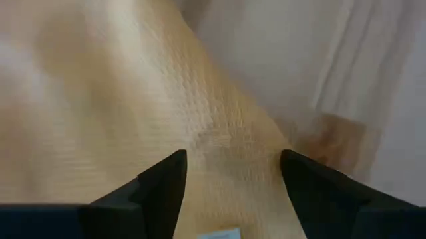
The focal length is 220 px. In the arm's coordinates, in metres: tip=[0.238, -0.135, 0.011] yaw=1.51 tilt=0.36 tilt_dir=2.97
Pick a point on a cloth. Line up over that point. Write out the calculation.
Cloth: pixel (133, 112)
Going straight down, the gripper lands at: (232, 156)
Error right in the image ≈ -0.058 m
Error up in the image ≈ 0.025 m
Image right, in the arm's axes = (cos(yaw), sin(yaw)) = (cos(1.51), sin(1.51)) = (0.061, 0.998)
Image up, in the arm's axes = (-sin(yaw), cos(yaw)) = (-0.998, 0.061)
Move = error right × image right + error up × image up = -0.058 × (0.061, 0.998) + 0.025 × (-0.998, 0.061) = (-0.028, -0.056) m
New position = tip + move = (0.238, -0.135) + (-0.028, -0.056) = (0.210, -0.191) m
Length of the move = √((-0.028)² + (-0.056)²) = 0.063 m
Lined up before moving (within 0.02 m)? 0.063 ≥ 0.02, so no
